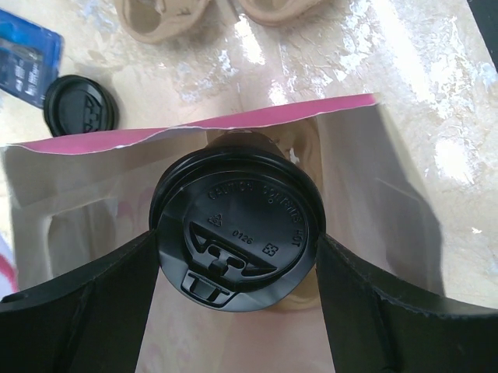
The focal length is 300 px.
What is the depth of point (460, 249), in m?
0.33
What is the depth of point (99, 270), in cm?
9.2
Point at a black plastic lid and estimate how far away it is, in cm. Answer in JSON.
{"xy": [78, 106], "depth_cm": 37.7}
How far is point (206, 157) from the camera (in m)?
0.14
